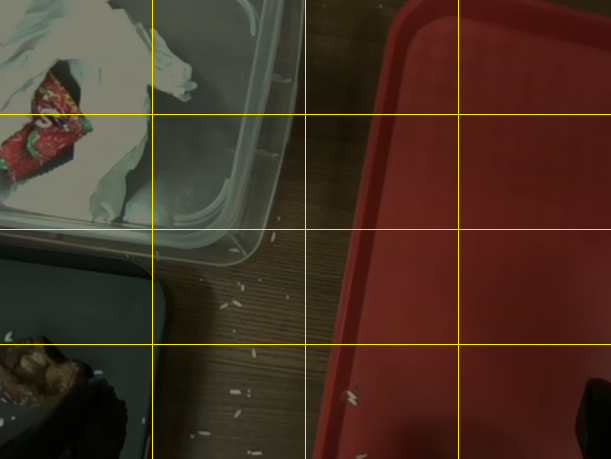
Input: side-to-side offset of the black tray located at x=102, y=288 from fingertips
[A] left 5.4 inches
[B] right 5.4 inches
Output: [A]
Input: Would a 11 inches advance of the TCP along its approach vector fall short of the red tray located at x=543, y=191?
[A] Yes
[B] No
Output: [B]
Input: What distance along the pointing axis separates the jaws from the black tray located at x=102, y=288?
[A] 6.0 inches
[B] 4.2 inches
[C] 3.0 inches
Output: [A]
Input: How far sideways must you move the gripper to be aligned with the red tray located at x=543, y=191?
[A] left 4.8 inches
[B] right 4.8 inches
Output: [B]
